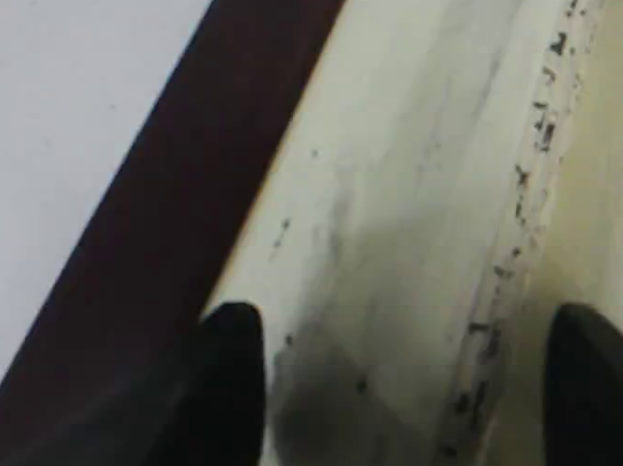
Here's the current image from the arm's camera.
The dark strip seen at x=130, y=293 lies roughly 51 mm from the fingertips.
